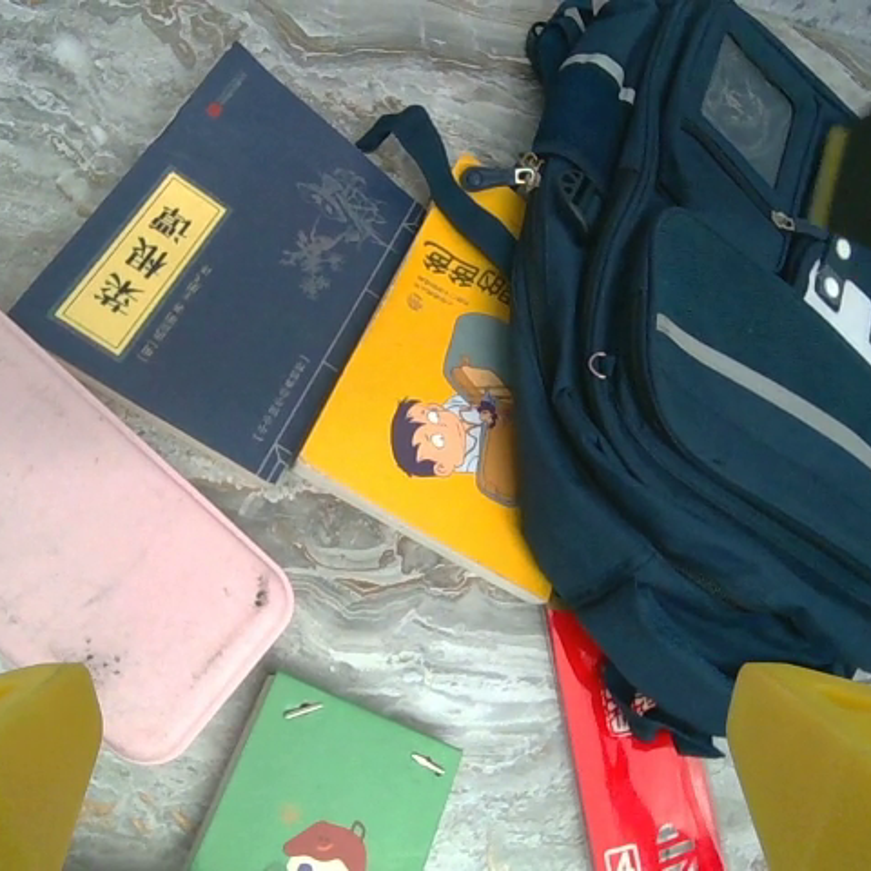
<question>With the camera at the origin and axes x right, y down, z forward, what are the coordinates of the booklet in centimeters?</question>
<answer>(-2.9, 14.2, 28.4)</answer>
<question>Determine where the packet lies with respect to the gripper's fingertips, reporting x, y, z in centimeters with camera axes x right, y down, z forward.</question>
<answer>(11.1, 13.5, 25.5)</answer>
